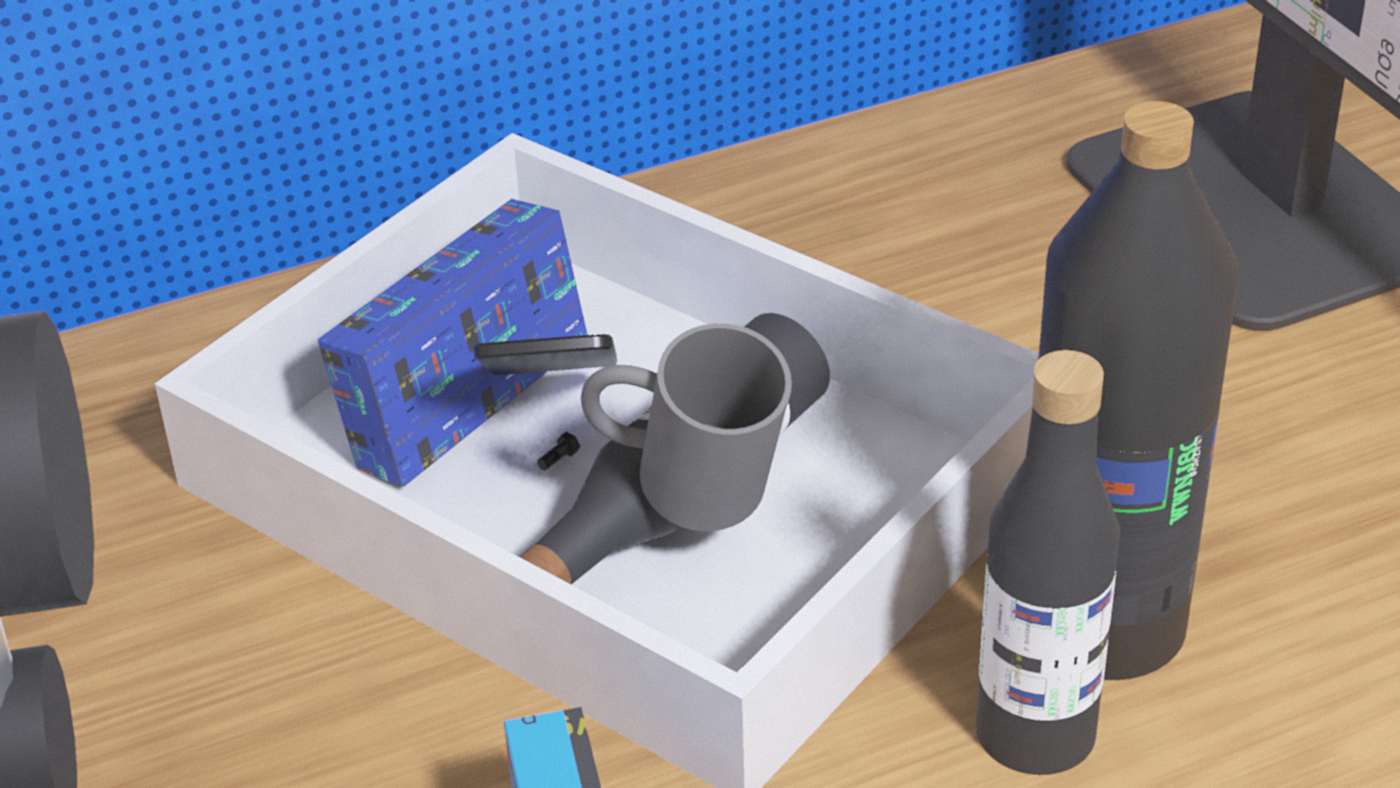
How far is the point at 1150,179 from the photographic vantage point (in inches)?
40.84

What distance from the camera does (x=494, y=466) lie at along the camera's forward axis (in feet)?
4.386

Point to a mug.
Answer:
(712, 394)

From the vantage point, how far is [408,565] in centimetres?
122.4

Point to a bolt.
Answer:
(560, 450)

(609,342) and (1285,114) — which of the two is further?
(1285,114)

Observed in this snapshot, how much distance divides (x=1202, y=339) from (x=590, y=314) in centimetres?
47.9

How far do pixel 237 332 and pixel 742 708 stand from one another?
400 mm

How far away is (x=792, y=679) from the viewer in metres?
1.135

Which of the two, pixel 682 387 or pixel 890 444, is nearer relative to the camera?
pixel 682 387

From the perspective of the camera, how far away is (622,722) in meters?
1.175

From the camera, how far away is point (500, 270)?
1.337 meters

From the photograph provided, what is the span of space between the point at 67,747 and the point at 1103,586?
0.467 metres

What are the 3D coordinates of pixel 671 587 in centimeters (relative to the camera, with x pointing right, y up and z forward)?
(-1.5, -10.3, 125.8)

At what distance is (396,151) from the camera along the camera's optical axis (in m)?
1.603

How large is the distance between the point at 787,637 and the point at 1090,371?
0.674 ft

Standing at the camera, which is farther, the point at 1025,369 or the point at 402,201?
the point at 402,201

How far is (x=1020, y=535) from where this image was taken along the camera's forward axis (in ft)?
3.501

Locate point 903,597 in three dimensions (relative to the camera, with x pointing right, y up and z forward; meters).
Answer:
(0.105, -0.105, 1.209)
